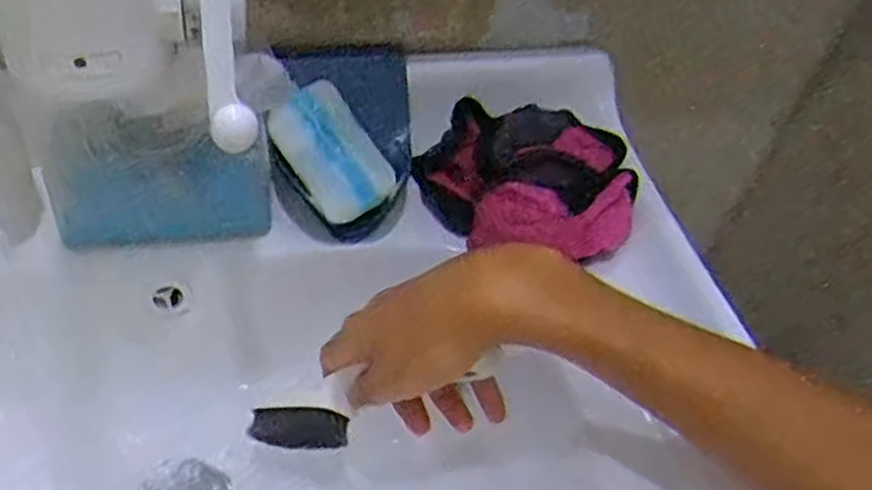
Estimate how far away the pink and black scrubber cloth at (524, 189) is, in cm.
47.3
